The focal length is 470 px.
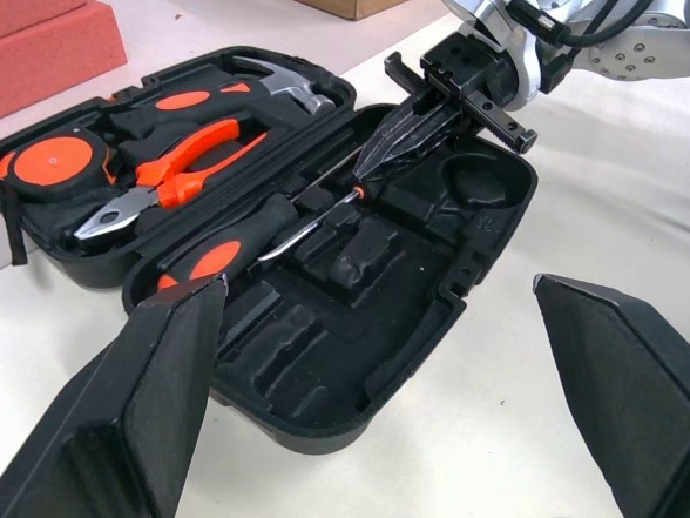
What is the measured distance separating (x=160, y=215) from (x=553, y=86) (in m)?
0.25

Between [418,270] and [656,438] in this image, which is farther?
[418,270]

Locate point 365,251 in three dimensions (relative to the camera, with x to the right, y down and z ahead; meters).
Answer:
(0.011, -0.004, 0.246)

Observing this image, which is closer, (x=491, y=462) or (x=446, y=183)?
(x=491, y=462)

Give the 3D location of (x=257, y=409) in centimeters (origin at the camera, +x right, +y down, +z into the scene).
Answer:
(-3.5, 6.0, 18.4)

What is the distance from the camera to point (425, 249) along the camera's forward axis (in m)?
0.26

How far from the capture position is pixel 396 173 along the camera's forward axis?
290 mm

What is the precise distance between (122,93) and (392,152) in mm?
201

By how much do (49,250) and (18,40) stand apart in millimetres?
206

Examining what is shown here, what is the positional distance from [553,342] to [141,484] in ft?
0.26

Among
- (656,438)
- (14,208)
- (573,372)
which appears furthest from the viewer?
(14,208)

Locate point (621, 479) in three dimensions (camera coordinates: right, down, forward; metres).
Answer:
(0.044, 0.035, 0.073)

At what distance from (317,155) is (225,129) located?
0.06 metres

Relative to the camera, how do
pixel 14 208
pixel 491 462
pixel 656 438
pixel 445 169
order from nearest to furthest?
pixel 656 438, pixel 491 462, pixel 14 208, pixel 445 169

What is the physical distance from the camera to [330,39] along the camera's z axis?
1.575 ft

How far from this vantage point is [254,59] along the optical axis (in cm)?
38.4

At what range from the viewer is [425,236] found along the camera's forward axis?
10.49 inches

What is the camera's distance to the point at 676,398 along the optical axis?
0.201ft

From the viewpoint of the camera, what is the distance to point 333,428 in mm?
185

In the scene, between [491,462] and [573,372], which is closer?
[573,372]

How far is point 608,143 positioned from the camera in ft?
1.22

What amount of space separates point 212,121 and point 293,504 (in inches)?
9.27

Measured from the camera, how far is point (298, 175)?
0.930 feet
